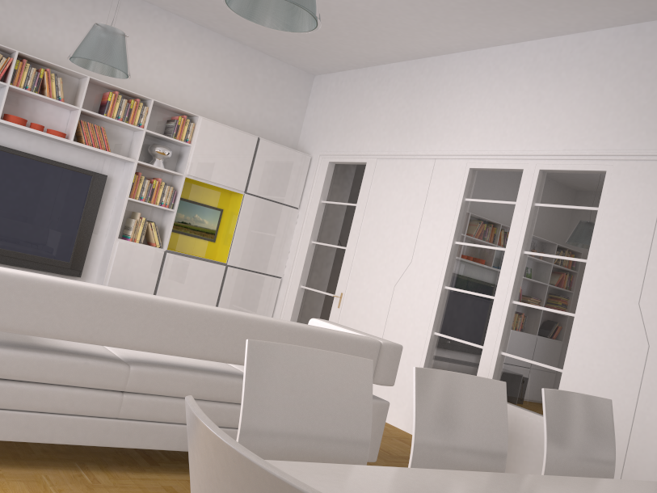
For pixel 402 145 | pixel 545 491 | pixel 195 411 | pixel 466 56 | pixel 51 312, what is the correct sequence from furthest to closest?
pixel 402 145, pixel 466 56, pixel 51 312, pixel 545 491, pixel 195 411

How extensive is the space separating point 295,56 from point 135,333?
5446 mm

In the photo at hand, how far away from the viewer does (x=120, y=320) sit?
336cm

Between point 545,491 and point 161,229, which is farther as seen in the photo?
point 161,229

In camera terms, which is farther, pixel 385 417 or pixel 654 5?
pixel 654 5

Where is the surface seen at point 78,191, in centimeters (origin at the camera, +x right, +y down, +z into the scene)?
(-250, -55, 713)

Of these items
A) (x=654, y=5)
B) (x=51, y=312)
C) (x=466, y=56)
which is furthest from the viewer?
(x=466, y=56)

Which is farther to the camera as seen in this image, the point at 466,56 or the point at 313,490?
the point at 466,56

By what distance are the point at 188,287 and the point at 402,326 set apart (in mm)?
2462

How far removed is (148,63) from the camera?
7560 mm

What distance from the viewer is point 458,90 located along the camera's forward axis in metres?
6.65

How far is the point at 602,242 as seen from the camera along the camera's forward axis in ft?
16.8

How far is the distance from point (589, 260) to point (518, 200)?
0.86m

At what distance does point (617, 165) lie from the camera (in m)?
5.16

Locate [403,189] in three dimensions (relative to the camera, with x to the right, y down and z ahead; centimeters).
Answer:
(73, -56, 698)

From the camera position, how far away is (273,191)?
8155mm

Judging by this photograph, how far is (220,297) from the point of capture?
7.94m

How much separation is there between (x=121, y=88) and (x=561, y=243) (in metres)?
4.42

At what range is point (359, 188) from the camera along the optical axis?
30.0 feet

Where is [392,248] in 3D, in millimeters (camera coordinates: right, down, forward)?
(616, 18, 6922)

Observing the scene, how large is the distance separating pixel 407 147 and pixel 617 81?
224 cm

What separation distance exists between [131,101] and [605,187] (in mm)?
4582

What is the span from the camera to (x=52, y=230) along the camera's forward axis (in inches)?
276
